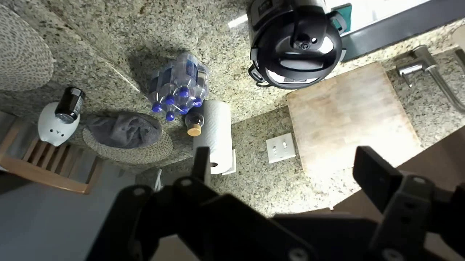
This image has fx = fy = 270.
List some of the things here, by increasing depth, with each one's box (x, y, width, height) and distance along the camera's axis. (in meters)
1. black pressure cooker: [247, 0, 100, 89], 0.631 m
2. round woven placemat: [0, 5, 53, 86], 0.804 m
3. black can: [54, 86, 31, 38], 0.857 m
4. white animal-face plate: [38, 102, 42, 44], 0.898 m
5. clear plastic water bottle: [174, 53, 24, 45], 0.907 m
6. clear plastic water bottle: [157, 63, 21, 42], 0.907 m
7. clear plastic water bottle: [189, 62, 20, 45], 0.935 m
8. clear plastic water bottle: [176, 95, 18, 20], 0.936 m
9. clear plastic water bottle: [147, 71, 12, 33], 0.937 m
10. metal faucet: [396, 45, 69, 69], 0.953 m
11. clear plastic water bottle: [185, 112, 20, 25], 0.988 m
12. wooden cutting board: [287, 63, 134, 112], 1.021 m
13. gray cloth: [86, 112, 76, 37], 1.036 m
14. white paper towel roll: [193, 100, 39, 74], 1.077 m
15. white light switch plate: [266, 133, 30, 30], 1.114 m
16. round woven placemat: [82, 129, 91, 35], 1.268 m
17. wooden chair: [0, 118, 103, 76], 1.336 m

